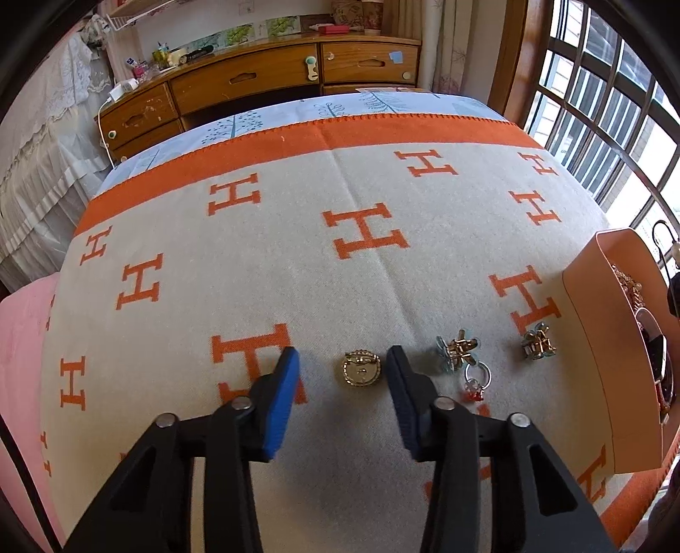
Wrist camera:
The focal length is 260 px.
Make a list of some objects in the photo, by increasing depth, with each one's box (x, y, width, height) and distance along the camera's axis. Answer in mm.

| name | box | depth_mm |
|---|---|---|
| small metal hair claw | [436, 329, 44, 44] | 114 |
| small metal hair claw | [521, 322, 36, 38] | 114 |
| wooden drawer cabinet | [112, 120, 72, 41] | 654 |

